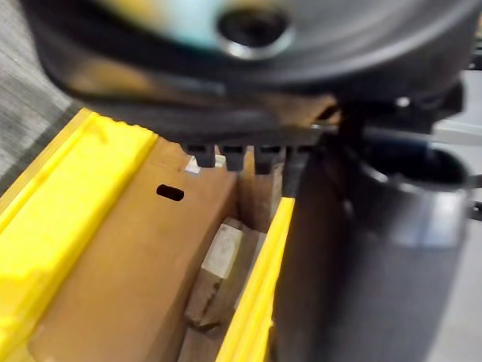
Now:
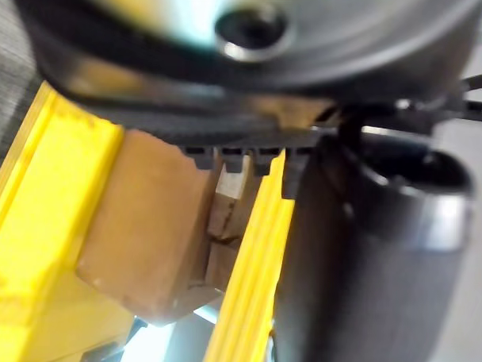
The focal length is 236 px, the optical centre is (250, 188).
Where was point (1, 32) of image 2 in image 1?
[27, 93]
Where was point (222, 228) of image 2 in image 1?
[202, 312]
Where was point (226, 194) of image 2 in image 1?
[212, 271]
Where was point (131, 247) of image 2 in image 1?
[97, 323]
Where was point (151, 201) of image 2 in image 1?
[130, 271]
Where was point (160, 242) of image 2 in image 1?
[130, 321]
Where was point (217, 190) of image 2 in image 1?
[203, 266]
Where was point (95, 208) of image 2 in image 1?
[69, 271]
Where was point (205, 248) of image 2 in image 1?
[180, 335]
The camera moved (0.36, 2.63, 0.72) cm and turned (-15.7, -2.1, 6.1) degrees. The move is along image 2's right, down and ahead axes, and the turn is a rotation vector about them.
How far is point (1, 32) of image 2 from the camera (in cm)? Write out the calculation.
Match in image 1: (27, 93)
Lens distortion: too large to triangulate
Depth ≈ 48.3 cm
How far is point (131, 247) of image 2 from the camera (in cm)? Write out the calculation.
Match in image 1: (97, 323)
Lens distortion: small
Without the rotation = (97, 323) rotated by (15.7, 2.1, -6.1) degrees = (135, 258)
Disparity in y = 258 - 247 = 11 px
Pixels from centre = 258 - 188 = 70 px
Depth = (focal length × move down - pixels from centre × move ahead) / disparity = (236 × 2.63 - 70 × 0.72) / 11 = (620.68 - 50.4) / 11 = 570.28 / 11 = 51.8 cm
